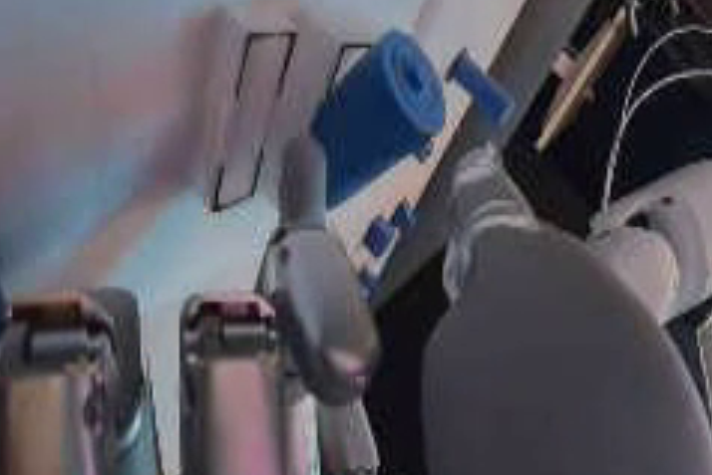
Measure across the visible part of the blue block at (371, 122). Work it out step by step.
True size ≈ 3.0 cm
Opposite edges: (335, 86), (404, 156)
Size in pixels = √((404 − 335)² + (156 − 86)²) = 98 px
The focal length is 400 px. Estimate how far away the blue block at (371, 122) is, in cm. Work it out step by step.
Distance from the camera = focal length × true size ÷ size in pixels = 400 × 3.0 ÷ 98 = 12.2 cm
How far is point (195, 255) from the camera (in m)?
0.16
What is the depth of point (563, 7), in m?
0.42
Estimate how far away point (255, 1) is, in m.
0.11
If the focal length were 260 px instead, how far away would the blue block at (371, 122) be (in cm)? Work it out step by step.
Distance from the camera = focal length × true size ÷ size in pixels = 260 × 3.0 ÷ 98 = 8.0 cm
